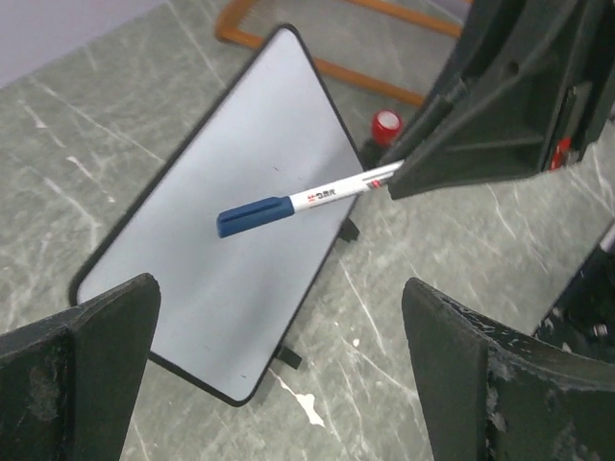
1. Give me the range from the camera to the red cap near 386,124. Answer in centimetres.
48 centimetres.
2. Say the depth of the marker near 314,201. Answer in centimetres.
22 centimetres.
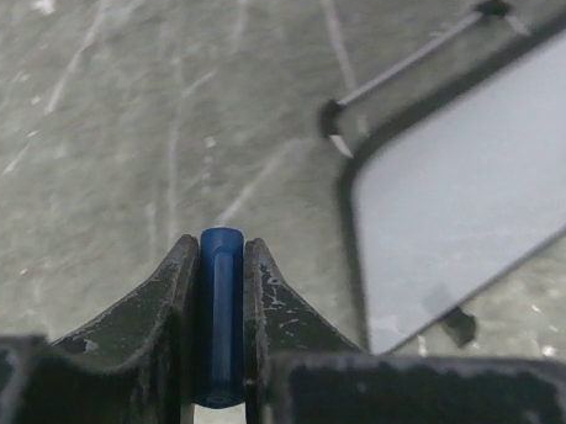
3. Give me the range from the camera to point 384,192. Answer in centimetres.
17 centimetres.
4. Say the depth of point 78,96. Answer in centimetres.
32 centimetres.
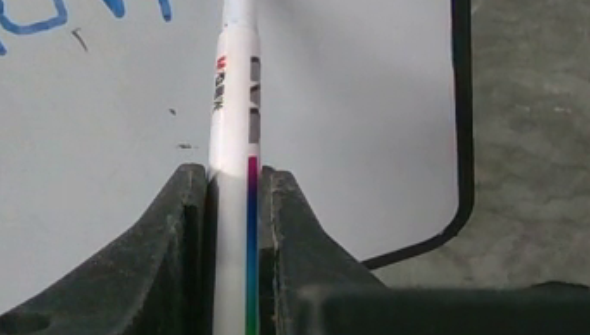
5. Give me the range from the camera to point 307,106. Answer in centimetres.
23 centimetres.
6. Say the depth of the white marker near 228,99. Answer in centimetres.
15 centimetres.
